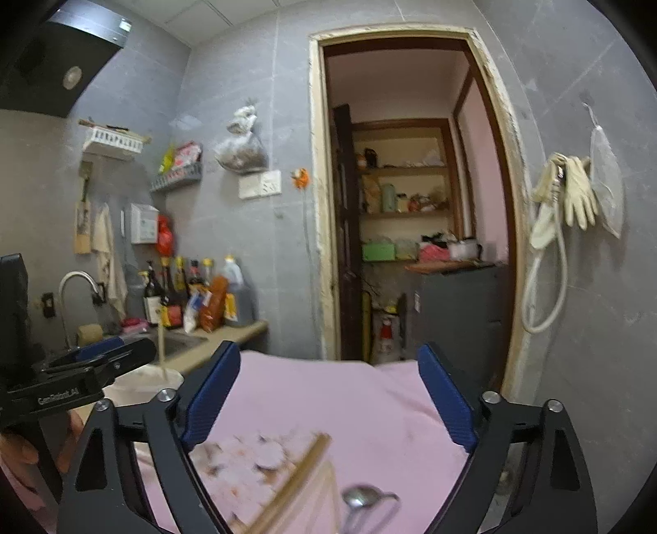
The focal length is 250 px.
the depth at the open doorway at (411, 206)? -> 76.6 in
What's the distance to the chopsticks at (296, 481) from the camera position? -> 8.6 in
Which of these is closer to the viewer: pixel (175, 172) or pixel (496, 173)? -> pixel (175, 172)
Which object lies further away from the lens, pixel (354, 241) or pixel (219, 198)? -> pixel (354, 241)
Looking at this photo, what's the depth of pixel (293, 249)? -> 33.8 in
